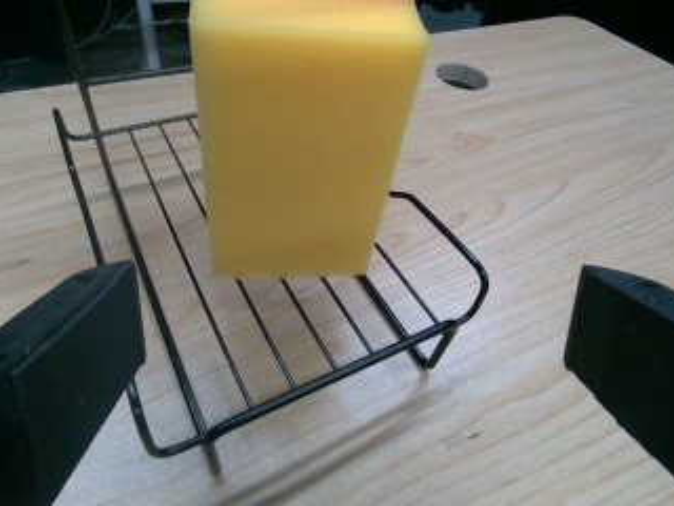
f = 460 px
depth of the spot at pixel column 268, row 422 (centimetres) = 19.6
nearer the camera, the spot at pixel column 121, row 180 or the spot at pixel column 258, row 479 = spot at pixel column 258, row 479
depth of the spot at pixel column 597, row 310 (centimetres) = 8.8
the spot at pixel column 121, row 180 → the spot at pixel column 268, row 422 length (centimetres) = 18.1
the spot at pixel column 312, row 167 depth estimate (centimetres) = 15.9
